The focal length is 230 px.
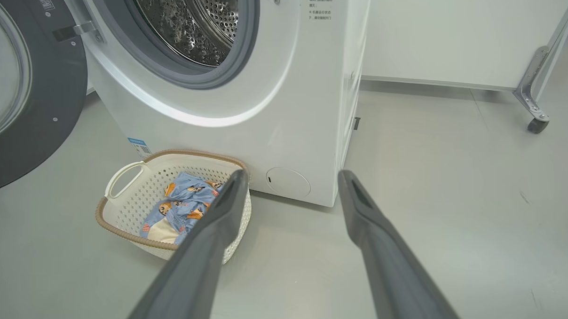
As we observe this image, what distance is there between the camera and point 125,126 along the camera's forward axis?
1.975 ft

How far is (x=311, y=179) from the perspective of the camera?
50.3 cm

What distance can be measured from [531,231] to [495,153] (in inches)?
11.00

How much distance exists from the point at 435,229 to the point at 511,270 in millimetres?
152

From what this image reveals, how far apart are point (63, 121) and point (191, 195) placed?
285 millimetres

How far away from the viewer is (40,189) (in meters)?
0.725

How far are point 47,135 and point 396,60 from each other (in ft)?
3.457

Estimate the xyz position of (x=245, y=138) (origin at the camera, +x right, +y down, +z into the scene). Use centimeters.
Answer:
(-8.1, -4.5, 48.7)

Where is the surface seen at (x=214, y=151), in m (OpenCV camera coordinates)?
(-0.166, -0.018, 0.546)

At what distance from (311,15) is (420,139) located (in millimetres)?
624

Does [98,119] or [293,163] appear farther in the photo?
[98,119]

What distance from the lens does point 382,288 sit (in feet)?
0.210

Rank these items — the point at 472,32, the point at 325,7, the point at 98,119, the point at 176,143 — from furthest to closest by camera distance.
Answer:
the point at 98,119
the point at 472,32
the point at 176,143
the point at 325,7

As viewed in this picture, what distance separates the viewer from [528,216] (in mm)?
516

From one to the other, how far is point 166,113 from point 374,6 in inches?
30.44

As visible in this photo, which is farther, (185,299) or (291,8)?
(291,8)

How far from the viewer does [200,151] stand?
1.838 feet

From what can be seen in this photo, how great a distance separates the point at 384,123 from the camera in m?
0.848

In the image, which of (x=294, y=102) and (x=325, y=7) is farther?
(x=294, y=102)

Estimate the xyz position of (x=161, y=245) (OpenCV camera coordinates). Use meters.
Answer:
(-0.214, 0.149, 0.388)

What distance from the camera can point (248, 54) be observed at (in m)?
0.395

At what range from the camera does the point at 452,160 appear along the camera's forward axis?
26.68 inches

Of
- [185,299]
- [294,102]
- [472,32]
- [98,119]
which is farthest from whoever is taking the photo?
[98,119]
